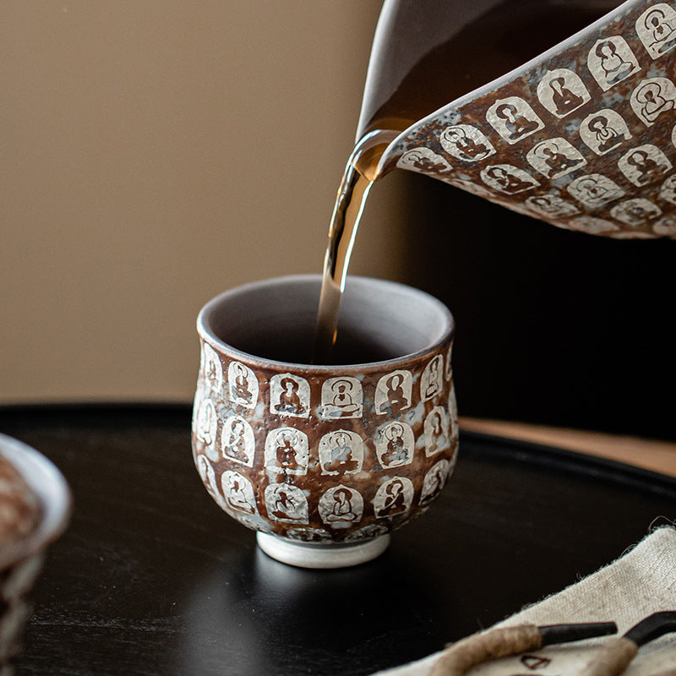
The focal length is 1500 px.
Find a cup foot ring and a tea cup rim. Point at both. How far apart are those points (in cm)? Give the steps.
Cup foot ring: at (322, 551), depth ~ 40.8 cm
Tea cup rim: at (325, 367), depth ~ 37.6 cm
Gap in the image plane ~ 5.1 cm
Depth gap = 40.8 - 37.6 = 3.2 cm
Distance = sqrt(gap in the image plane**2 + depth gap**2) = sqrt(5.1**2 + 3.2**2) = 6.0 cm
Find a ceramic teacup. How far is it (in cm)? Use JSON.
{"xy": [324, 415], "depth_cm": 38.0}
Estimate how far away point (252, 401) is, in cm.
38.5
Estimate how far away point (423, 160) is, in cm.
38.1
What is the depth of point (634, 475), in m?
0.47
